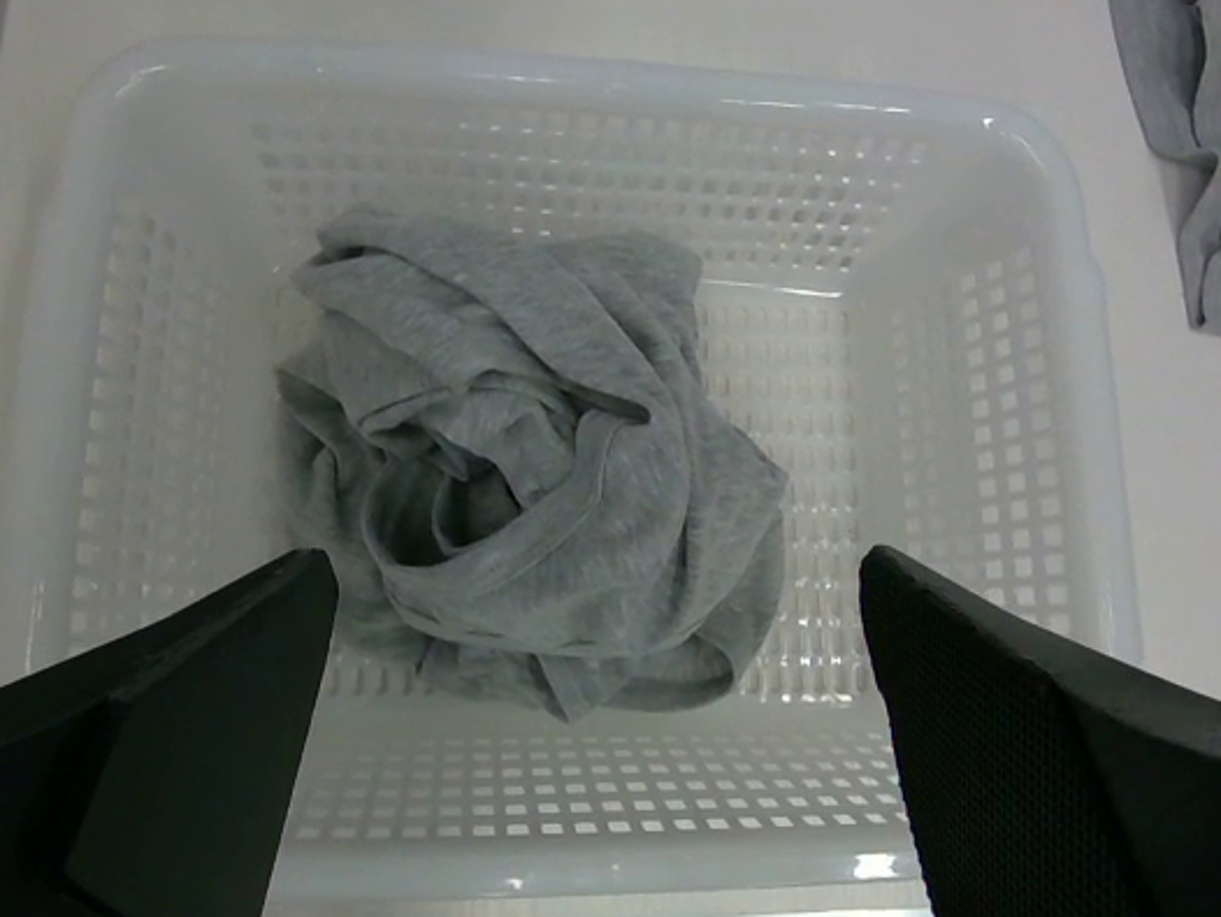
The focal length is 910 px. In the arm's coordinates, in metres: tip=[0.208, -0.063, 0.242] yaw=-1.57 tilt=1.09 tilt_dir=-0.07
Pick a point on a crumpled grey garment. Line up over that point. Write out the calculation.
Crumpled grey garment: at (528, 453)
Going straight down, the gripper lands at: (535, 609)
Gap right in the image ~ -0.004 m
Gap up in the image ~ 0.044 m
Image right, in the arm's axes = (cos(yaw), sin(yaw)) = (cos(-1.57), sin(-1.57)) = (0.001, -1.000)
Image up, in the arm's axes = (-sin(yaw), cos(yaw)) = (1.000, 0.001)
Move = gap right * image right + gap up * image up = -0.004 * (0.001, -1.000) + 0.044 * (1.000, 0.001) = (0.044, 0.004) m
New position = tip + move = (0.208, -0.063) + (0.044, 0.004) = (0.252, -0.059) m
Distance to move = sqrt(0.044**2 + 0.004**2) = 0.044 m
Lined up before moving (within 0.02 m)? 0.044 >= 0.02, so no
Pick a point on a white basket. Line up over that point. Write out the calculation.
White basket: at (528, 80)
Going straight down, the gripper lands at: (535, 609)
Gap right in the image ~ -0.006 m
Gap up in the image ~ 0.175 m
Image right, in the arm's axes = (cos(yaw), sin(yaw)) = (cos(-1.57), sin(-1.57)) = (0.001, -1.000)
Image up, in the arm's axes = (-sin(yaw), cos(yaw)) = (1.000, 0.001)
Move = gap right * image right + gap up * image up = -0.006 * (0.001, -1.000) + 0.175 * (1.000, 0.001) = (0.175, 0.006) m
New position = tip + move = (0.208, -0.063) + (0.175, 0.006) = (0.383, -0.057) m
Distance to move = sqrt(0.175**2 + 0.006**2) = 0.175 m
Lined up before moving (within 0.02 m)? 0.175 >= 0.02, so no
